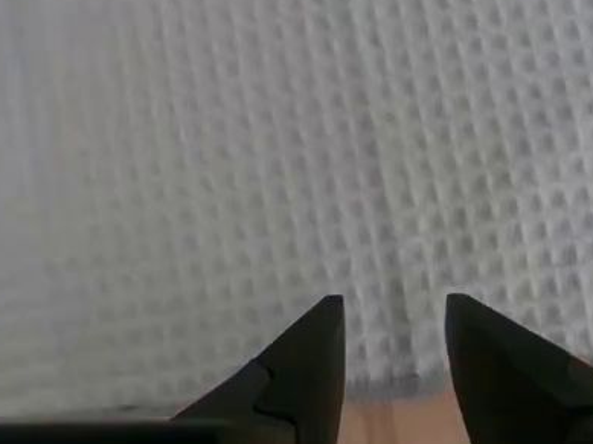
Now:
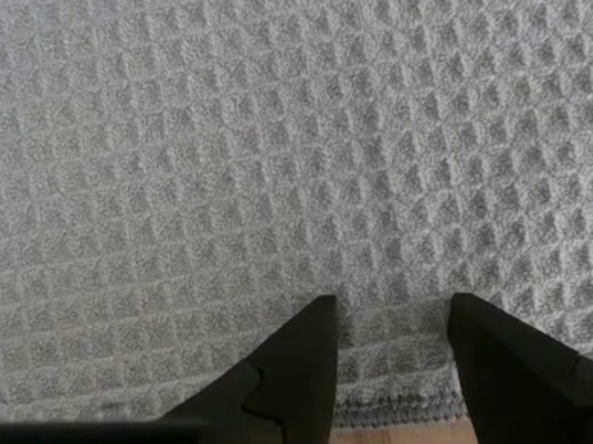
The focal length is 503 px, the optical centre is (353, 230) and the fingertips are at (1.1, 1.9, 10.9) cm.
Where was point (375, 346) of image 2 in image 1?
[380, 332]
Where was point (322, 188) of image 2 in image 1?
[334, 206]
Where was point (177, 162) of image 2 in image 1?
[216, 186]
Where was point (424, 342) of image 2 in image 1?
[420, 329]
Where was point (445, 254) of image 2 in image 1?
[434, 258]
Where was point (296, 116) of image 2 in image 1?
[313, 148]
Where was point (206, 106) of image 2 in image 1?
[240, 140]
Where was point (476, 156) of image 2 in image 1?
[457, 179]
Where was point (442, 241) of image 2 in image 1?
[432, 248]
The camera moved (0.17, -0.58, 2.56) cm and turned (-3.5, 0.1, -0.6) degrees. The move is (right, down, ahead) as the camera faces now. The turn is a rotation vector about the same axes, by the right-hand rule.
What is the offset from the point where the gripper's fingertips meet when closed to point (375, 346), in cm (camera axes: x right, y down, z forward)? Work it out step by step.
In image 1: (380, 332)
Lens distortion: small
Corrected for the turn = (380, 332) rotated by (3.5, -0.1, 0.6) degrees = (378, 301)
Shift in y = 301 - 346 = -45 px
Pixels from centre = 301 - 230 = 71 px
Depth = (focal length * move down - pixels from centre * move ahead) / shift = (503 * (-0.58) - 71 * 2.56) / (-45) = (-291.74 - 181.76) / (-45) = -473.5 / (-45) = 10.5 cm
Right of the camera = (x - centre x) * depth / focal length = (375 - 353) * 10.5 / 503 = 0.5 cm
Down from the camera = (y - centre y) * depth / focal length = (346 - 230) * 10.5 / 503 = 2.4 cm
Offset = (right, down, depth) - fingertips = (0.5, 2.4, 10.5) - (1.1, 1.9, 10.9) = (-0.6, 0.5, -0.4) cm
Would the fingertips close on that exact spot? yes
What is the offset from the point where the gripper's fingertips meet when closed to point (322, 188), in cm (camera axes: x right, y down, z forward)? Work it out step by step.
In image 1: (334, 206)
Lens distortion: small
Corrected for the turn = (334, 206) rotated by (3.5, -0.1, 0.6) degrees = (333, 175)
Shift in y = 175 - 188 = -13 px
Pixels from centre = 175 - 230 = -55 px
Depth = (focal length * move down - pixels from centre * move ahead) / shift = (503 * (-0.58) - (-55) * 2.56) / (-13) = (-291.74 - (-140.8)) / (-13) = -150.94 / (-13) = 11.6 cm
Right of the camera = (x - centre x) * depth / focal length = (322 - 353) * 11.6 / 503 = -0.7 cm
Down from the camera = (y - centre y) * depth / focal length = (188 - 230) * 11.6 / 503 = -1.0 cm
Offset = (right, down, depth) - fingertips = (-0.7, -1.0, 11.6) - (1.1, 1.9, 10.9) = (-1.8, -2.9, 0.7) cm
Would the fingertips close on that exact spot? no
